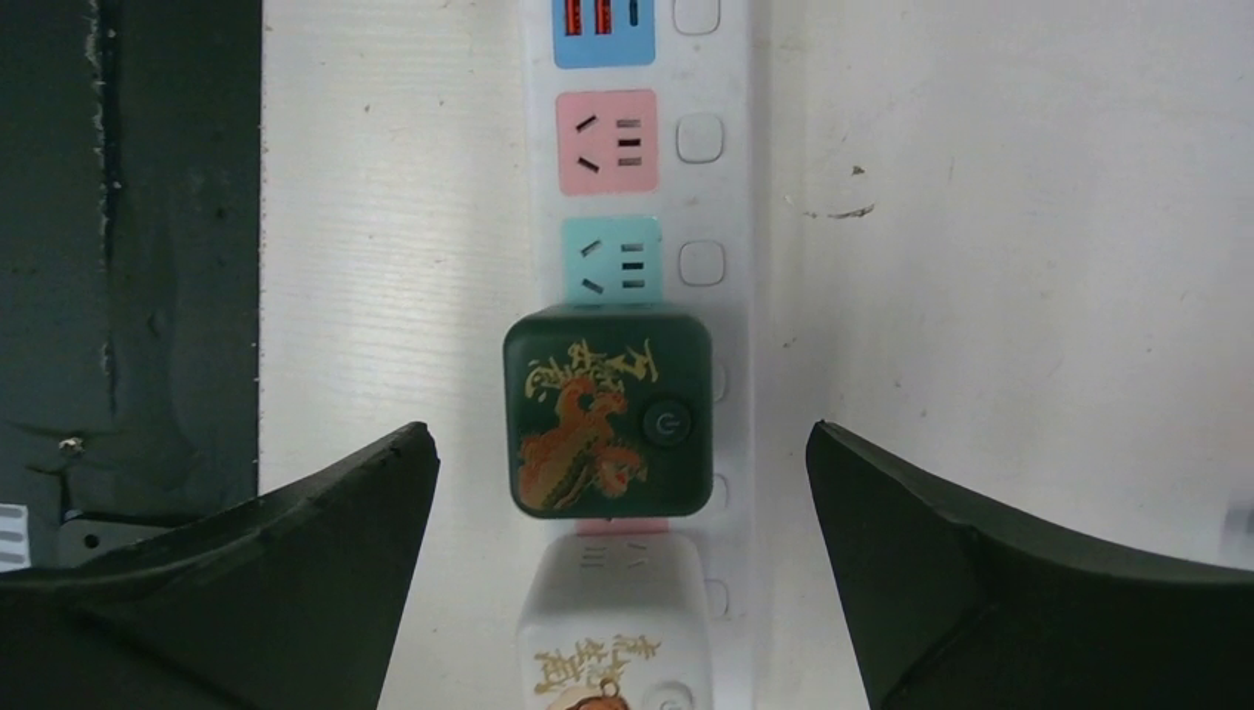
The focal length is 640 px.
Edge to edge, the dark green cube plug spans 5.4 cm.
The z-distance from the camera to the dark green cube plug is 16.8 cm.
